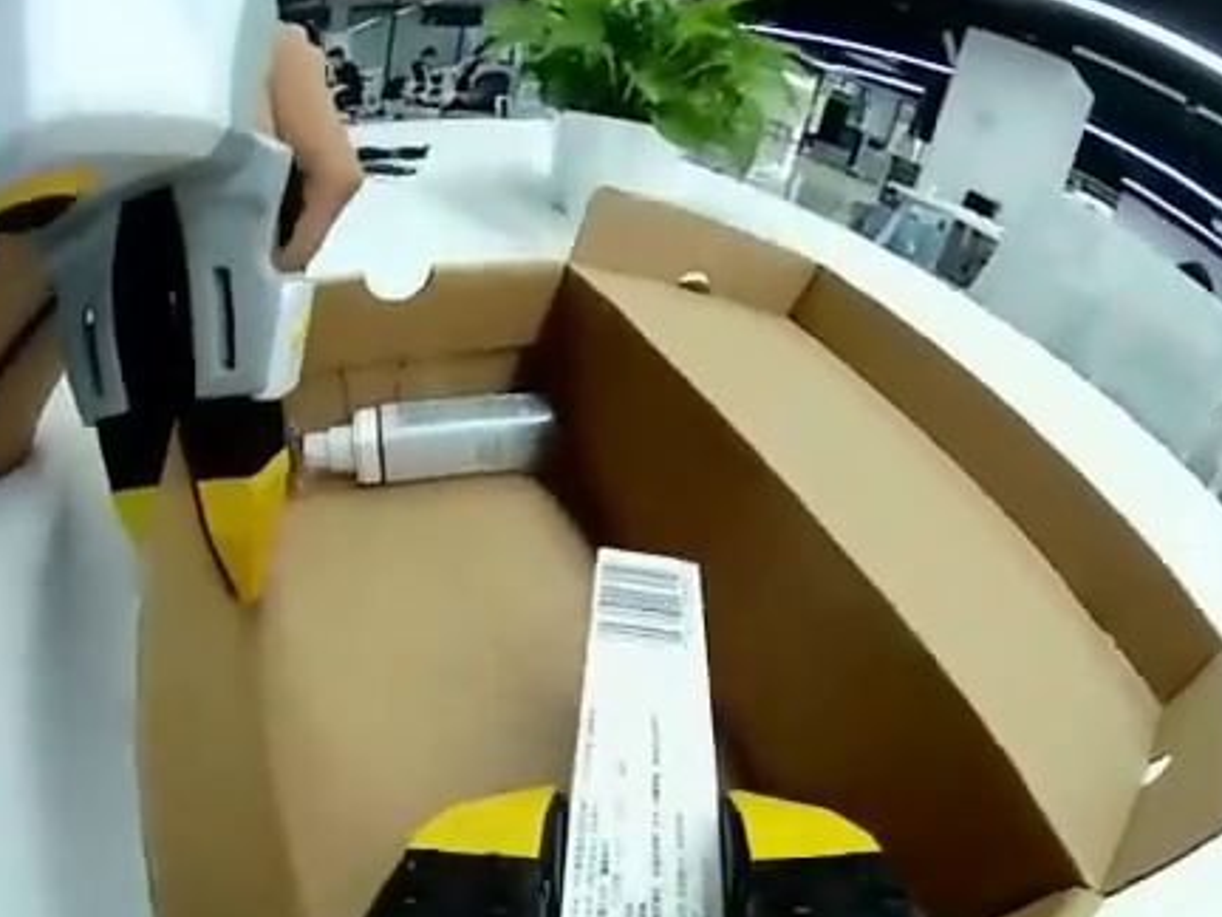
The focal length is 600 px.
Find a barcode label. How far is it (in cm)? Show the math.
Location: (640, 604)
Edge pixels: (599, 596), (687, 601)
Span in the image = sqrt((687 - 599)^2 + (601 - 596)^2) = 88 px
True span ≈ 2.1 cm
Depth = focal length * true span / span in the image = 600 * 2.1 / 88 = 14.3 cm
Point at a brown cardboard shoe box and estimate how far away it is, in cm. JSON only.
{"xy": [960, 658], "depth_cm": 13.3}
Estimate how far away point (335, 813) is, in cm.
14.8
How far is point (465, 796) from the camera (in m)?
0.16
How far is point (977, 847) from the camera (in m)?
0.12
